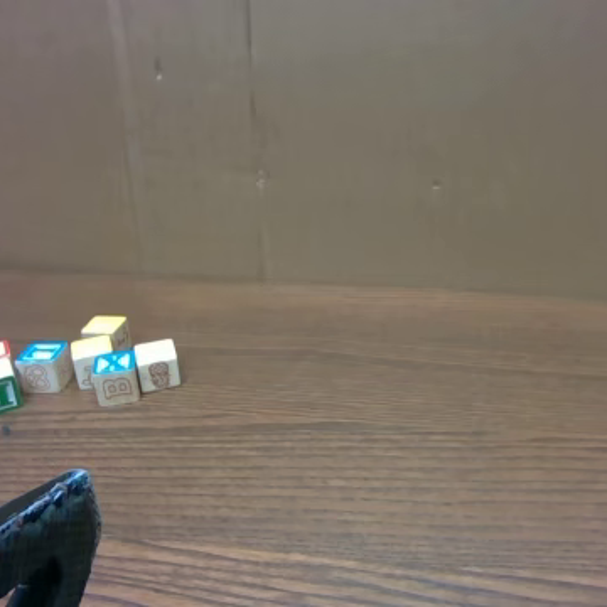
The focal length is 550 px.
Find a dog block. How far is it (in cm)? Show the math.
Position in the image: (155, 353)
Opposite edges: (152, 342), (162, 388)
Apparent span = sqrt((162 - 152)**2 + (388 - 342)**2) = 47 px
True span ~ 3.9 cm
Distance from the camera = focal length * true span / apparent span = 550 * 3.9 / 47 = 45.6 cm
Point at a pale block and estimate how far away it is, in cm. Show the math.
Position in the image: (44, 363)
Opposite edges: (44, 341), (44, 392)
Apparent span = 392 - 341 = 51 px
True span ~ 4.1 cm
Distance from the camera = focal length * true span / apparent span = 550 * 4.1 / 51 = 44.2 cm
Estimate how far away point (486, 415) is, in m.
0.420
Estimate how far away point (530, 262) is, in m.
0.607
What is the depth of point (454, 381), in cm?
46.1
